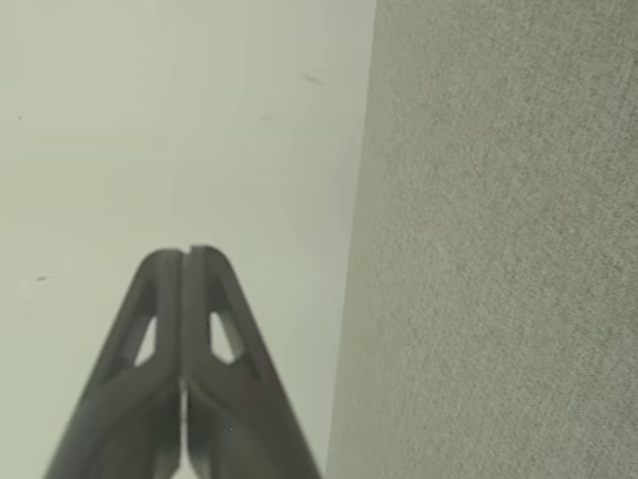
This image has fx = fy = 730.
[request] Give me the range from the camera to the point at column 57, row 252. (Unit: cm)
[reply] 60.2 centimeters
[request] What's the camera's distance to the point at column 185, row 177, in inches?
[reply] 24.0 inches
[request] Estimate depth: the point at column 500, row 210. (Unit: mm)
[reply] 282 millimeters
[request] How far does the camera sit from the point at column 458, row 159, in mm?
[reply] 318 millimeters
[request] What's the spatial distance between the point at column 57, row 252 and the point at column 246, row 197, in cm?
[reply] 17.0 centimeters
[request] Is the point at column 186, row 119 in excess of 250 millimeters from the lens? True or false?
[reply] True
